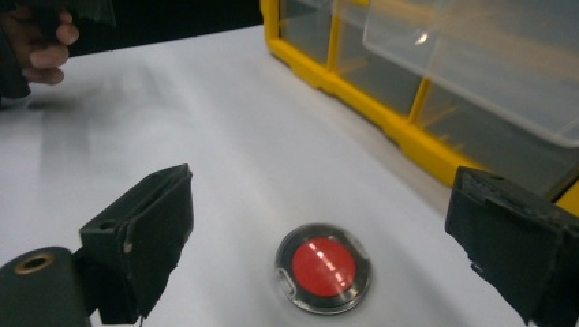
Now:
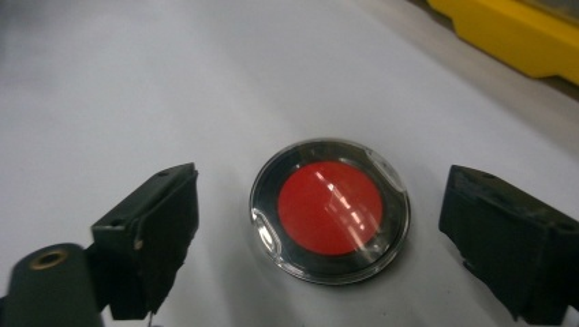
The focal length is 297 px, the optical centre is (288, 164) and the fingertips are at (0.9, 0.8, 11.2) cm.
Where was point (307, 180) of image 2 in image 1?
[309, 249]
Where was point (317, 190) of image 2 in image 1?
[316, 256]
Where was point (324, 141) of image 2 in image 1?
[319, 224]
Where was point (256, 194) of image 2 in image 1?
[279, 258]
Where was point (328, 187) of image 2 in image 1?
[322, 254]
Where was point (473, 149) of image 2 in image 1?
[412, 231]
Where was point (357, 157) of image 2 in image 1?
[339, 235]
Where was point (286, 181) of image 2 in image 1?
[297, 250]
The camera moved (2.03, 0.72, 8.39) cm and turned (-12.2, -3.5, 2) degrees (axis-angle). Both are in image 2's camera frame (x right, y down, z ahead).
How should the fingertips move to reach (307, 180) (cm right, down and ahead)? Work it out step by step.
Match in image 1: (309, 249)
Lens distortion: small
Corrected for the turn = (309, 249) rotated by (12.2, 3.5, -2) degrees = (328, 183)
Shift in x = 328 − 307 = 21 px
Pixels from centre = 328 − 288 = 40 px
Depth = (focal length × move right − pixels from centre × move ahead) ÷ shift = (297 × 2.03 − 40 × 8.39) ÷ 21 = (602.91 − 335.6) ÷ 21 = 267.31 ÷ 21 = 12.7 cm
Right of the camera = (x − centre x) × depth ÷ focal length = (307 − 288) × 12.7 ÷ 297 = 0.8 cm
Down from the camera = (y − centre y) × depth ÷ focal length = (180 − 164) × 12.7 ÷ 297 = 0.7 cm
From the fingertips = (right, down, depth) − fingertips = (0.8, 0.7, 12.7) − (0.9, 0.8, 11.2) = (-0.1, -0.1, 1.5) cm
Between the fingers? maybe
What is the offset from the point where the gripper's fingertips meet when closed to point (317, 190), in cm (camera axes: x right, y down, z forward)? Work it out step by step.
Match in image 1: (316, 256)
Lens distortion: small
Corrected for the turn = (316, 256) rotated by (12.2, 3.5, -2) degrees = (335, 189)
Shift in x = 335 − 317 = 18 px
Pixels from centre = 335 − 288 = 47 px
Depth = (focal length × move right − pixels from centre × move ahead) ÷ shift = (297 × 2.03 − 47 × 8.39) ÷ 18 = (602.91 − 394.33) ÷ 18 = 208.58 ÷ 18 = 11.6 cm
Right of the camera = (x − centre x) × depth ÷ focal length = (317 − 288) × 11.6 ÷ 297 = 1.1 cm
Down from the camera = (y − centre y) × depth ÷ focal length = (190 − 164) × 11.6 ÷ 297 = 1.0 cm
From the fingertips = (right, down, depth) − fingertips = (1.1, 1.0, 11.6) − (0.9, 0.8, 11.2) = (0.2, 0.2, 0.4) cm
Between the fingers? yes
